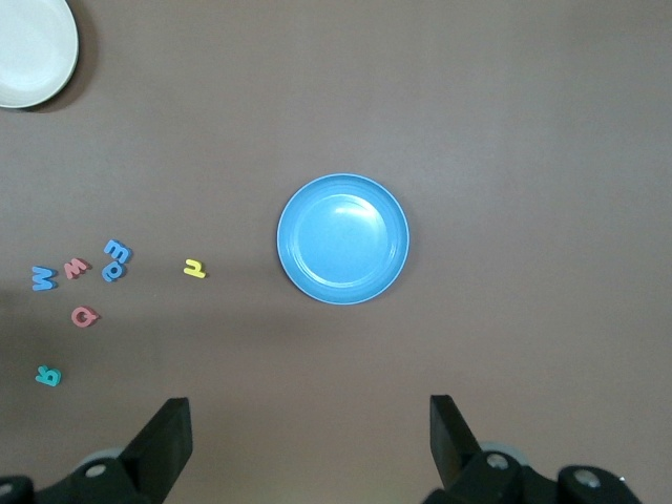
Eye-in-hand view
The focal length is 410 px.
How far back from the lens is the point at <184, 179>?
about 62.7 cm

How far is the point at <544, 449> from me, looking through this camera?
about 67.1 cm

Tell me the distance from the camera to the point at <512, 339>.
about 65.0 cm

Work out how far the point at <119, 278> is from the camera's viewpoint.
about 64.5 cm

